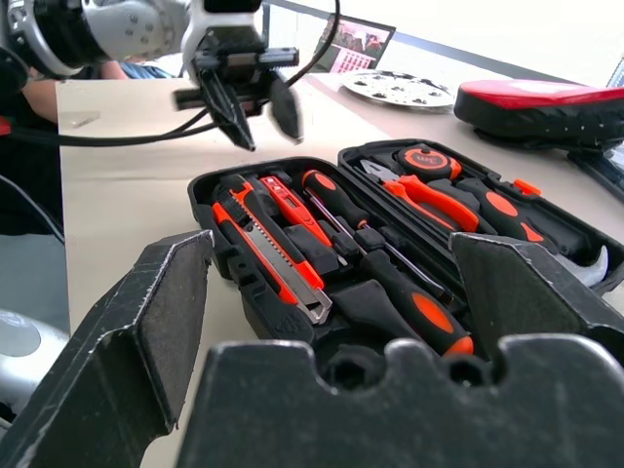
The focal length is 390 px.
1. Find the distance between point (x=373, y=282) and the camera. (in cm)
24.2
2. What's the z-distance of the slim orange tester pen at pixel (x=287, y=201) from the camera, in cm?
31.6
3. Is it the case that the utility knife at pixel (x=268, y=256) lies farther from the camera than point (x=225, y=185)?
no
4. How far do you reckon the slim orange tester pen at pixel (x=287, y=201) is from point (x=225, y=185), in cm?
5.1
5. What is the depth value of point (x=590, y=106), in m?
0.452
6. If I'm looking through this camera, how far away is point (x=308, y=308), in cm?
22.3
